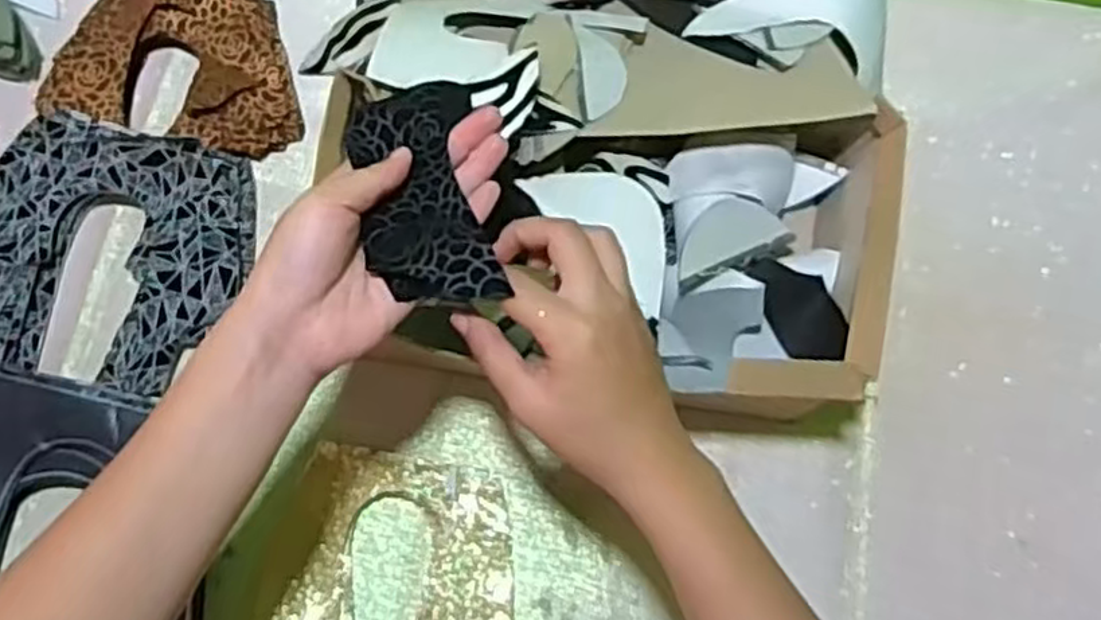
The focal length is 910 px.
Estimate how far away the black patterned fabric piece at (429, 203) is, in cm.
42.6
